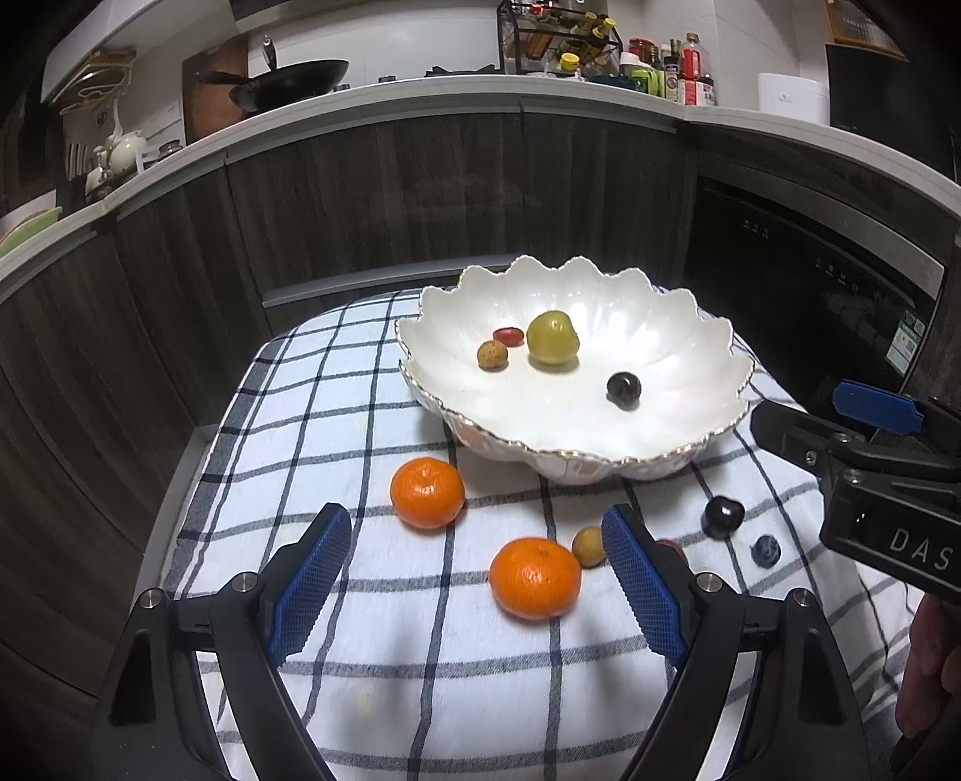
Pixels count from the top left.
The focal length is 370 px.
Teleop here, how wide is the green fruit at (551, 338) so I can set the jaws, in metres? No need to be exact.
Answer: 0.04 metres
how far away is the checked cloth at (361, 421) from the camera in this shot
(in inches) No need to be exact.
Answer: 12 inches
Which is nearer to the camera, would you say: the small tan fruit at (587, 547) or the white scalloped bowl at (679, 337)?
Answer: The small tan fruit
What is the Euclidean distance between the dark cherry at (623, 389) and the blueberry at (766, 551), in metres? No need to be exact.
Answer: 0.16 metres
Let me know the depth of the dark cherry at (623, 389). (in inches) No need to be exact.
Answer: 11 inches
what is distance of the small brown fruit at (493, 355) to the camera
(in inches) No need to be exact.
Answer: 12 inches
